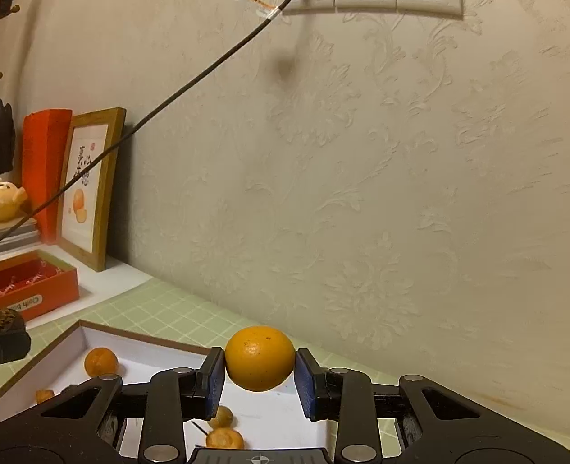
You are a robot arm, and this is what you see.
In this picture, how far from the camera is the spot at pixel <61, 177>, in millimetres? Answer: Approximately 740 millimetres.
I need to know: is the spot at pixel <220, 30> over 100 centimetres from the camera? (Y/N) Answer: N
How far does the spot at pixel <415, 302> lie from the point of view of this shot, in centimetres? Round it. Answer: It's about 42 centimetres away.
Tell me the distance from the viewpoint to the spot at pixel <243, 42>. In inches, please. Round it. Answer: 15 inches.
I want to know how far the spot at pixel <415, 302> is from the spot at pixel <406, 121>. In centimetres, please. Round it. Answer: roughly 23 centimetres
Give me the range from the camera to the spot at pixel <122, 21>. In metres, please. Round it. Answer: The depth is 0.62 metres.
